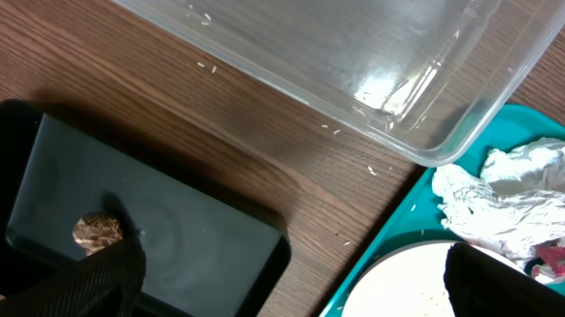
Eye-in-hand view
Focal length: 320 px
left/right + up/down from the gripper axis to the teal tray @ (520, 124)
right by 0.191 meters; down by 0.030 meters
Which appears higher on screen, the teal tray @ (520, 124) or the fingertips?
the teal tray @ (520, 124)
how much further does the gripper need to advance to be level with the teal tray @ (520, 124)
0.175 meters
